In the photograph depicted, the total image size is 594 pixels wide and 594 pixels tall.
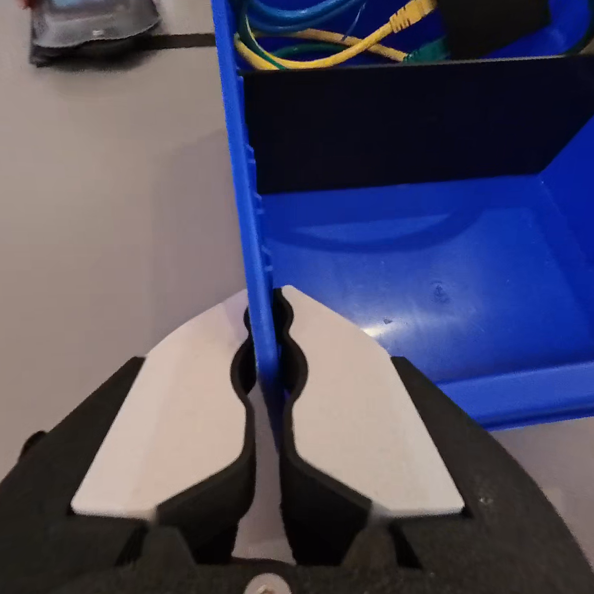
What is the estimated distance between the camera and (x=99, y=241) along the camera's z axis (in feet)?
0.906

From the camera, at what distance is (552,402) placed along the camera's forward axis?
144mm

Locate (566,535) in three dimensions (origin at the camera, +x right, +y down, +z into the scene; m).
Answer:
(0.040, 0.036, 0.060)

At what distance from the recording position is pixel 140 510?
0.059 meters

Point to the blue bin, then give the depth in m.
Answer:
(571, 257), 0.241 m

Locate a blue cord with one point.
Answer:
(313, 15)

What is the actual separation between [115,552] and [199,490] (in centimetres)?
1.4

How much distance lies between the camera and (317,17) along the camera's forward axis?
8.75 inches

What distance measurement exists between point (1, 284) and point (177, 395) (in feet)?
0.810

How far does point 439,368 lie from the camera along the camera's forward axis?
0.204 meters

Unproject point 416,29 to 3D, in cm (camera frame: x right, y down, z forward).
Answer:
(7.6, -17.5, 28.2)

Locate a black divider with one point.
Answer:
[416,123]

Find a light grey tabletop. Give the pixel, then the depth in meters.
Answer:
(55,257), 0.267 meters

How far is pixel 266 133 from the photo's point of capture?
199mm

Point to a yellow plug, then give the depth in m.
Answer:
(411,12), 0.239 m

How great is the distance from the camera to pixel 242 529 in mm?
190

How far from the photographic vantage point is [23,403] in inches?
8.47
